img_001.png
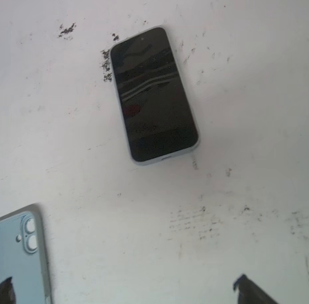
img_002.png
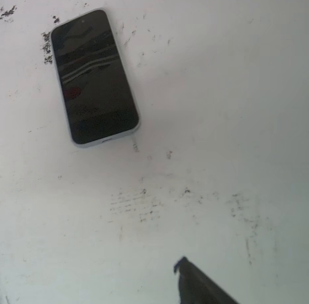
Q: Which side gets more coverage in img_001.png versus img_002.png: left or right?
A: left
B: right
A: A
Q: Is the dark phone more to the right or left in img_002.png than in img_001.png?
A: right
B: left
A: B
